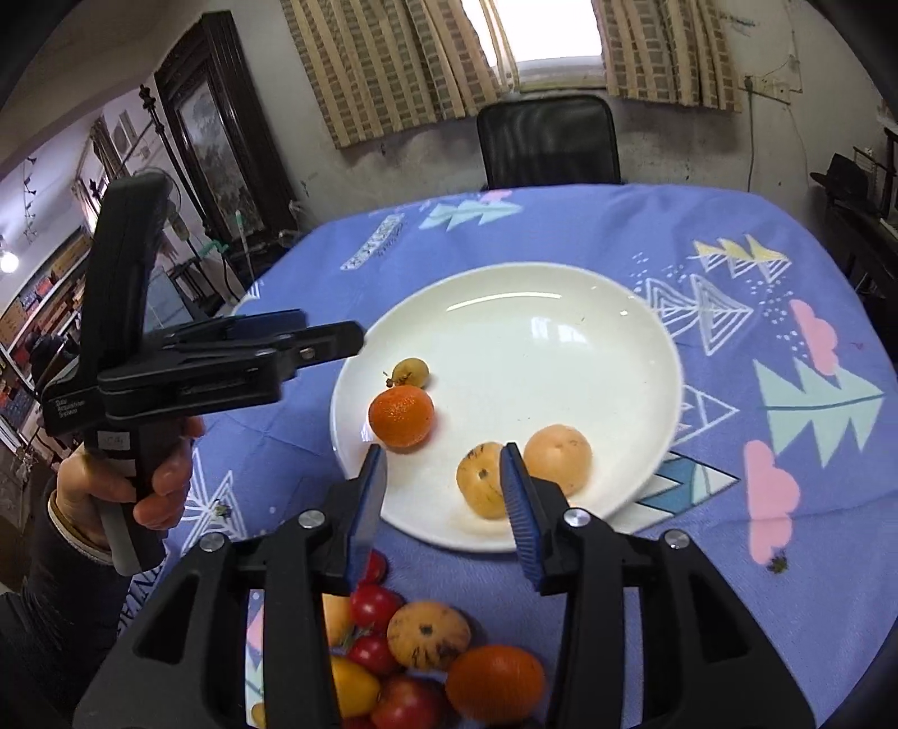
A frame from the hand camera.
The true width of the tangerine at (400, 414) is 0.045 metres.
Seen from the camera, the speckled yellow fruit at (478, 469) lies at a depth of 0.184 metres.
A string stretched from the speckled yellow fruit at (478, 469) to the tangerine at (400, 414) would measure 0.067 metres.
